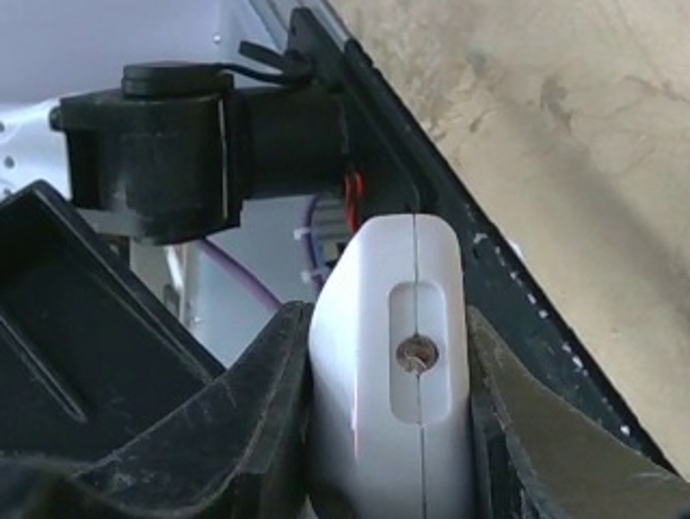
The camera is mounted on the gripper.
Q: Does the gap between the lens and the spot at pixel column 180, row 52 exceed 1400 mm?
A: No
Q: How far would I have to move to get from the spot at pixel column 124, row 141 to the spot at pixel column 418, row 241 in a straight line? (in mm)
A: Looks like 317 mm.
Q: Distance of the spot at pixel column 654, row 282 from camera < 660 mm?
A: Yes
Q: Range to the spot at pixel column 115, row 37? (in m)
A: That's 0.711 m.
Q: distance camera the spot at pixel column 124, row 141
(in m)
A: Maybe 0.406 m.
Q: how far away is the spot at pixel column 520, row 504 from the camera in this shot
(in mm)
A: That's 71 mm.
